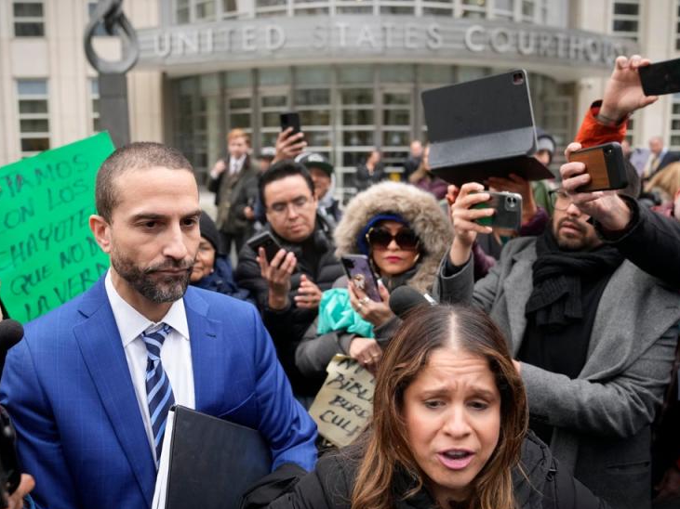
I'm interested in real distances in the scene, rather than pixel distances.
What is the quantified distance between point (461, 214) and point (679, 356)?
124 cm

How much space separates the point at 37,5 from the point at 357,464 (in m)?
21.5

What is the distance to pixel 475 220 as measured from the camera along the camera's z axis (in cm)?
240

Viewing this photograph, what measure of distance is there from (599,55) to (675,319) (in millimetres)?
18672

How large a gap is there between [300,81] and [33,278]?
15.7 meters

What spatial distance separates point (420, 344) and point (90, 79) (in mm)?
20313

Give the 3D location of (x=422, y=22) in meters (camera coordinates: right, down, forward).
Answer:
(2.16, -6.10, 16.48)

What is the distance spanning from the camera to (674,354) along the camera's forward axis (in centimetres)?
244

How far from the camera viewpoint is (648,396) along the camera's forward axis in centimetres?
231

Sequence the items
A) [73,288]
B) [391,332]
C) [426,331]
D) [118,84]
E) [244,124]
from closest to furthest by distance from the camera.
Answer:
[426,331] < [391,332] < [73,288] < [118,84] < [244,124]

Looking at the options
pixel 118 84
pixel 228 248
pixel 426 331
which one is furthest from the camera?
pixel 228 248

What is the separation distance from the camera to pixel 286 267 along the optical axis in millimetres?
3004

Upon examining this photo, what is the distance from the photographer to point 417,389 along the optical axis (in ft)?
5.29

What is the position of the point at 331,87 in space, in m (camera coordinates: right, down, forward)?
(-0.25, -4.81, 17.93)

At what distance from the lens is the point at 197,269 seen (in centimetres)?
351

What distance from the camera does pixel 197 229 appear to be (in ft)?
6.45

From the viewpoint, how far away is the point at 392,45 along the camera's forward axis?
1640cm

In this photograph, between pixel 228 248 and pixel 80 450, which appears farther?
pixel 228 248

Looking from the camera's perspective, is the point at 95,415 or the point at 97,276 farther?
the point at 97,276

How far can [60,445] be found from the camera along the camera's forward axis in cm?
174

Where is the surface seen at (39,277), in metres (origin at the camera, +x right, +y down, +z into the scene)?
(-1.59, 0.12, 3.22)

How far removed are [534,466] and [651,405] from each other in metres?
0.88

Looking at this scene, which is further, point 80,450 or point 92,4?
point 92,4
